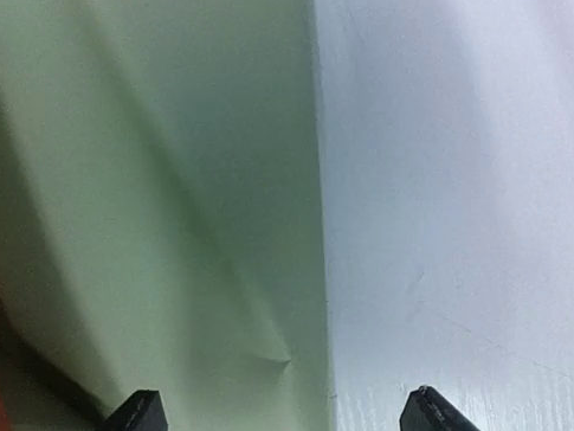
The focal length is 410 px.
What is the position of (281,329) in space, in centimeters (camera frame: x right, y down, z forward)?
(-0.2, 4.5, 15.7)

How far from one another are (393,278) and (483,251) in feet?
0.111

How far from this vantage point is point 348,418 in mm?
147

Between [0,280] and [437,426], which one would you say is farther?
[0,280]

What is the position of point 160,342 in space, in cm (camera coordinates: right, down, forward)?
(-5.6, 5.7, 16.9)

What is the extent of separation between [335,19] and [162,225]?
0.367 ft

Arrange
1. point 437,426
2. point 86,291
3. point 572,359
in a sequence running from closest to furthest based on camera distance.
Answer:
point 437,426, point 572,359, point 86,291

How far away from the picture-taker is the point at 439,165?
5.37 inches

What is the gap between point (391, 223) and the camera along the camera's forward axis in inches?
5.61

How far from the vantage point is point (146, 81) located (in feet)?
0.553

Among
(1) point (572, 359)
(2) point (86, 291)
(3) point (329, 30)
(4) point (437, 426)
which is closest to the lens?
(4) point (437, 426)

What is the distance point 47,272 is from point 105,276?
0.033 metres

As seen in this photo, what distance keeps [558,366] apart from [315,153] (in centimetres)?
12.3

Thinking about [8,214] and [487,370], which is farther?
[8,214]

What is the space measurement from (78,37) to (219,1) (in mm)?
75

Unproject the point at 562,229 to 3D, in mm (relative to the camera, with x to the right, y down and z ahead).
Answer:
(97, 5, 121)

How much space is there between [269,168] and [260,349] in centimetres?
7.3

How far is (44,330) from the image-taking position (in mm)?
174

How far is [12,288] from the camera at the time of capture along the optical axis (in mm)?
174

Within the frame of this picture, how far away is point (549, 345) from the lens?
0.398ft

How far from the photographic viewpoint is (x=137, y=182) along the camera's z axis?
6.74 inches

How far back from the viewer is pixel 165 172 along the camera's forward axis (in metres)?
0.169

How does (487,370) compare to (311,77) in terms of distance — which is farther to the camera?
(311,77)
